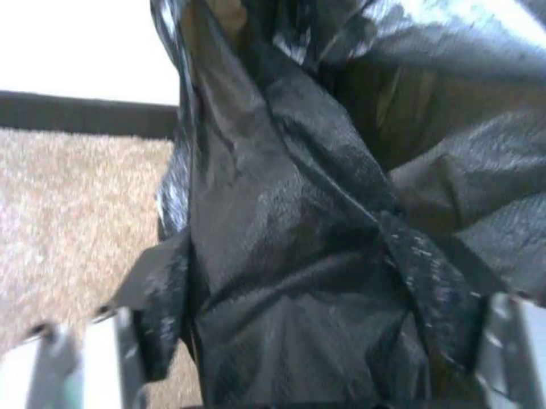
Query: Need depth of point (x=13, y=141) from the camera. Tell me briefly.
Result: Close to 39.5 centimeters.
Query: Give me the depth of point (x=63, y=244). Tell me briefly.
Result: About 35.4 centimeters.
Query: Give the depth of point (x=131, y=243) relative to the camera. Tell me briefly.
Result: It's about 37.7 centimeters away.
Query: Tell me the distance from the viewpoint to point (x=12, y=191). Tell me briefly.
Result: 36.3 centimeters or so.
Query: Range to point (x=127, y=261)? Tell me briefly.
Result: 36.7 centimeters.
